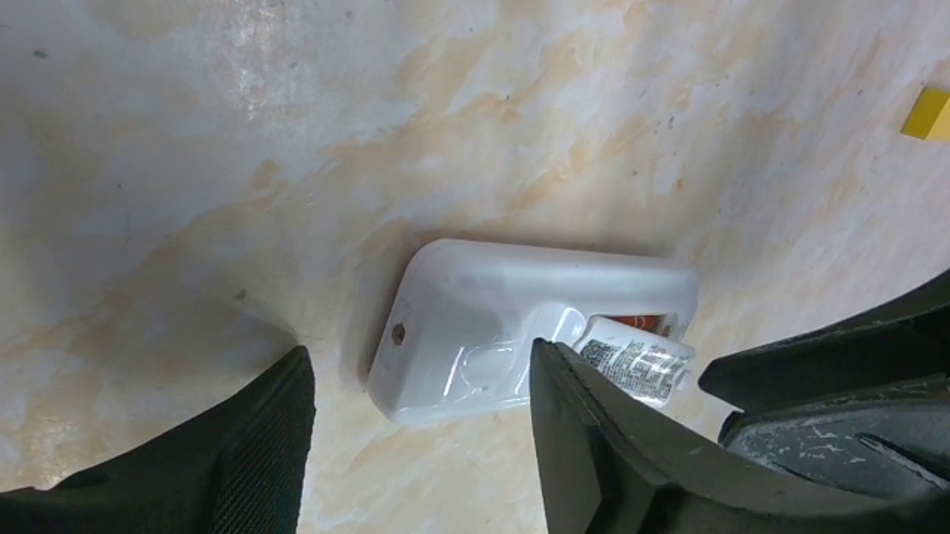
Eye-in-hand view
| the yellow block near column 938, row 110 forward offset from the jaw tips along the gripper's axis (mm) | 198 |
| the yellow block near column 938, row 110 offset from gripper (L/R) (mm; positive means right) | 264 |
